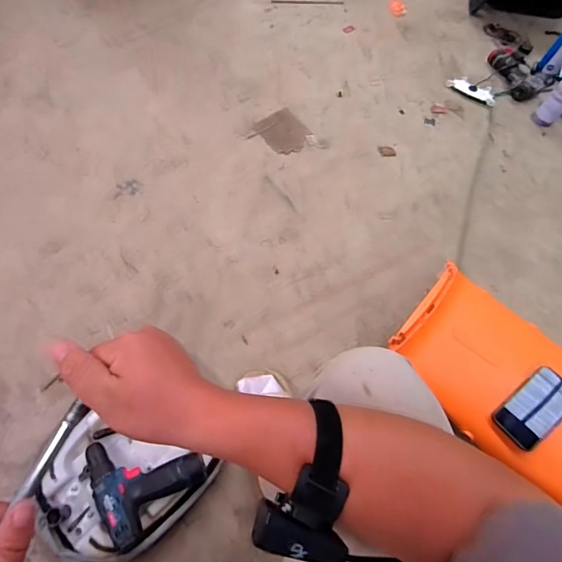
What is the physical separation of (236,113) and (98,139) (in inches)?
15.75

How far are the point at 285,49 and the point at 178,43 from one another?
34.7cm

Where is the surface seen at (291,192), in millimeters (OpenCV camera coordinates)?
(25, -239, 1089)

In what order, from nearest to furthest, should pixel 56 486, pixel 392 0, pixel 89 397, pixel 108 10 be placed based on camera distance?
pixel 89 397 → pixel 56 486 → pixel 108 10 → pixel 392 0

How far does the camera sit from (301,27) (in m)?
1.329

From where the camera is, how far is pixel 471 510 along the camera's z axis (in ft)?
1.066

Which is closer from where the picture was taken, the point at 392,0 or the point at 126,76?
the point at 126,76

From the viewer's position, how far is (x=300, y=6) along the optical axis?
136.7 centimetres

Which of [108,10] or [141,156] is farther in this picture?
[108,10]

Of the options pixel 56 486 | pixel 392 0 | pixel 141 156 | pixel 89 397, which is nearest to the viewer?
pixel 89 397

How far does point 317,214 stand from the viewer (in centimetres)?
107.7

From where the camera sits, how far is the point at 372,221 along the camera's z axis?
3.582 feet

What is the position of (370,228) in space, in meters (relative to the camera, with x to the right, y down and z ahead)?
(0.223, -0.139, 1.082)

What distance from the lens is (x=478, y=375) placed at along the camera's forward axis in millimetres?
924

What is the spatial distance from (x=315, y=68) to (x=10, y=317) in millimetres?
1101

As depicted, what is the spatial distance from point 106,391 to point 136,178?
866 millimetres

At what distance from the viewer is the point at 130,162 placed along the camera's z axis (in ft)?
3.481

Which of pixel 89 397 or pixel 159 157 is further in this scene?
pixel 159 157

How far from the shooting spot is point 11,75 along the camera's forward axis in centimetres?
113.5

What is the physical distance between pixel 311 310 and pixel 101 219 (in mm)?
563

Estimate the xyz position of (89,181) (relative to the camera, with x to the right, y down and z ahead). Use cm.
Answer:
(-50.6, -26.3, 102.4)

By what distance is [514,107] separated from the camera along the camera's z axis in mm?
1303

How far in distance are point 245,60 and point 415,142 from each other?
0.582 meters
